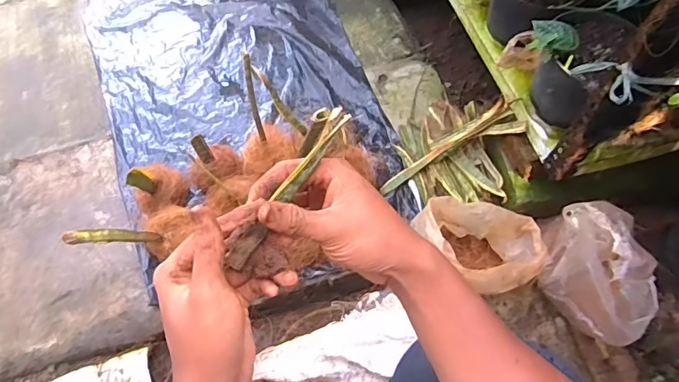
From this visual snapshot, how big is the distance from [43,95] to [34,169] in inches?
7.77

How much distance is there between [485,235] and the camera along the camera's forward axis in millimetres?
813

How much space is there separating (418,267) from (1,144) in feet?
3.452

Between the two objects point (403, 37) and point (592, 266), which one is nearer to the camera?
point (592, 266)

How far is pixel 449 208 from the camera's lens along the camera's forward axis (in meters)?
0.750

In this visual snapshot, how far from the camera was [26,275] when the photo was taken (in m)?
0.904

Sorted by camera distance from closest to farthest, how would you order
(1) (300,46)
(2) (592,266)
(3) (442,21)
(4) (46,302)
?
1. (2) (592,266)
2. (4) (46,302)
3. (1) (300,46)
4. (3) (442,21)

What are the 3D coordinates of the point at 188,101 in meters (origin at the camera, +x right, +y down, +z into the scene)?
(-0.343, -0.203, 1.092)

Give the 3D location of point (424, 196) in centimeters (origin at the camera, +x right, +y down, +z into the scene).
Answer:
(16.8, 1.0, 94.8)

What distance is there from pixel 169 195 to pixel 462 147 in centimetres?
57.2

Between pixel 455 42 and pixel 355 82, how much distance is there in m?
0.362

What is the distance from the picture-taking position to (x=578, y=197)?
0.852 meters

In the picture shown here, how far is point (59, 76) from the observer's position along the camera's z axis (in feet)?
3.708

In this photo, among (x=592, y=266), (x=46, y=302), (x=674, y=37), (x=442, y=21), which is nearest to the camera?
(x=674, y=37)

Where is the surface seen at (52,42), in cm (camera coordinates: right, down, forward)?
(-71.1, -36.7, 119.1)

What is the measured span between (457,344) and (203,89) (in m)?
0.912

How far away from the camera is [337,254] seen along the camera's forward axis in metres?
0.359

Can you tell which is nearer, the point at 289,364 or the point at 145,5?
the point at 289,364

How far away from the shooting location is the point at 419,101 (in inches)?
42.20

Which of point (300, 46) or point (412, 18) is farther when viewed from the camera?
point (412, 18)

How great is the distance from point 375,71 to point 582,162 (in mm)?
531

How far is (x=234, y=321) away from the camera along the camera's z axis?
33.0 centimetres

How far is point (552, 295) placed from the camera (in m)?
0.816
